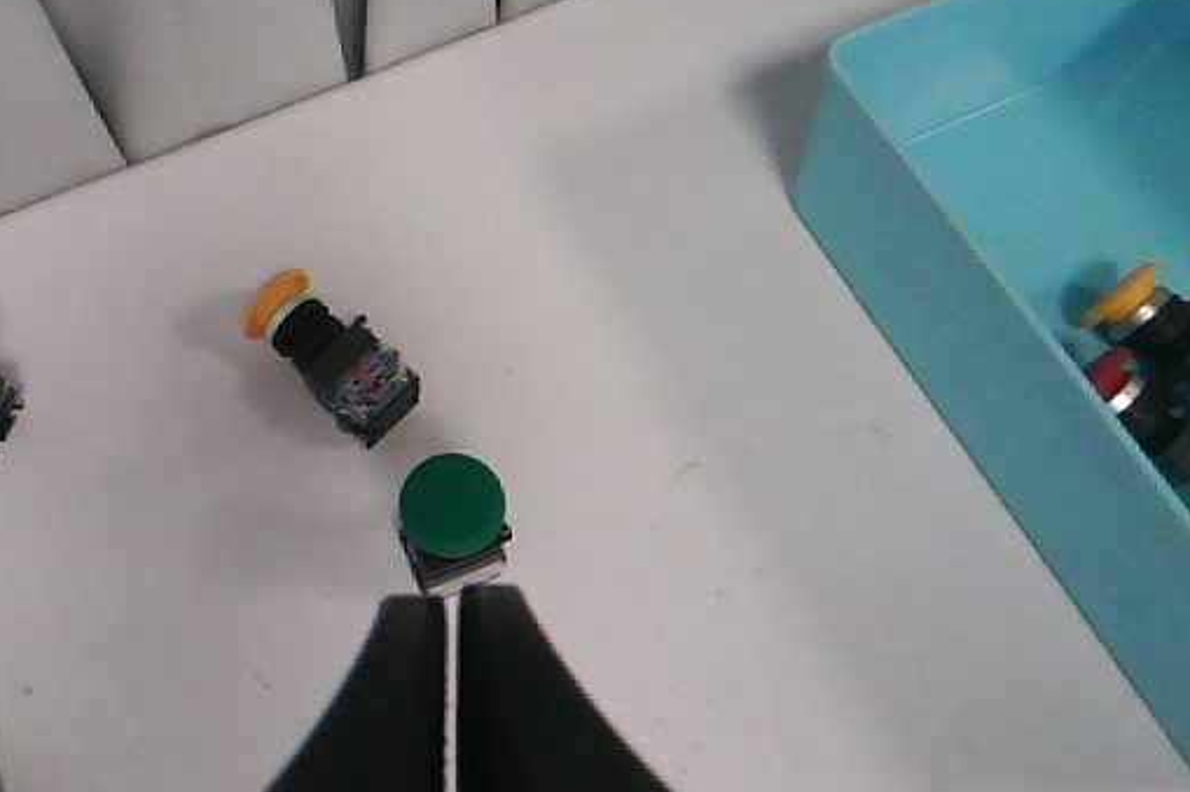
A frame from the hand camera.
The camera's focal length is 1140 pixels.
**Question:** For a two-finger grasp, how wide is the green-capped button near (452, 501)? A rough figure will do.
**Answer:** about 37 millimeters

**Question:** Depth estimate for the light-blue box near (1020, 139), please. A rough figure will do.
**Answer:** about 560 millimeters

